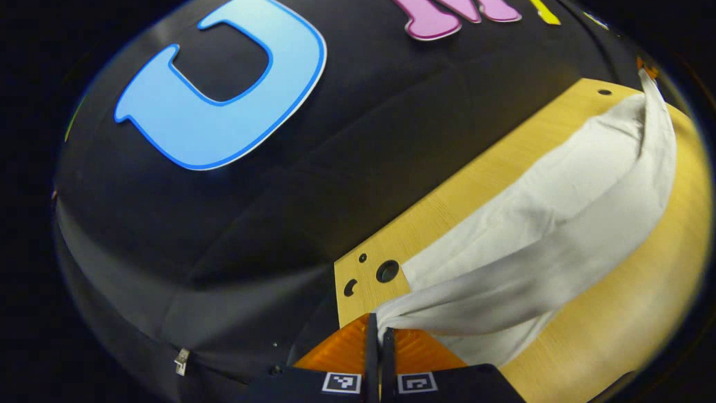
**Question:** What's the camera's distance to the spot at pixel <310, 105>?
[A] 4.1 inches [B] 18.6 inches [C] 6.8 inches [D] 11.3 inches
**Answer:** [D]

**Question:** What distance is the spot at pixel <338, 128> from the camera at?
[A] 8.3 inches [B] 12.7 inches [C] 5.4 inches
**Answer:** [B]

**Question:** Given the black booth wall at pixel <250, 191> and the spot at pixel <325, 65>, return the one closer to the camera.
[A] the spot at pixel <325, 65> [B] the black booth wall at pixel <250, 191>
**Answer:** [A]

**Question:** Estimate the real-world distance between the spot at pixel <325, 65> and the black booth wall at pixel <250, 191>.
[A] 16.0 inches [B] 41.8 inches [C] 25.8 inches [D] 9.9 inches
**Answer:** [D]

**Question:** Compare the spot at pixel <508, 172> with the spot at pixel <284, 283>: which one is closer to the camera?
[A] the spot at pixel <284, 283> [B] the spot at pixel <508, 172>
**Answer:** [B]

**Question:** distance camera the spot at pixel <426, 186>
[A] 9.9 inches [B] 18.3 inches
**Answer:** [B]

**Question:** Tell me the distance between the camera and the spot at pixel <229, 309>.
[A] 24.0 inches [B] 15.7 inches
**Answer:** [B]

